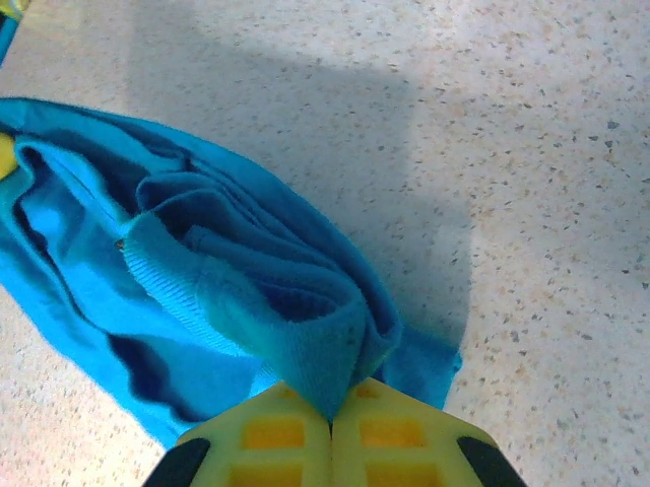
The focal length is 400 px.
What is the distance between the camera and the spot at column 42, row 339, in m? 0.346 meters
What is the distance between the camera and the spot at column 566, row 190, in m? 0.182 meters
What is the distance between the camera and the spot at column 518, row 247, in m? 0.187 meters
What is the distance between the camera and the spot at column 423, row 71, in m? 0.223 meters
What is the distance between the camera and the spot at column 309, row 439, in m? 0.064 meters
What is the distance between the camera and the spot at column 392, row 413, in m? 0.072 meters
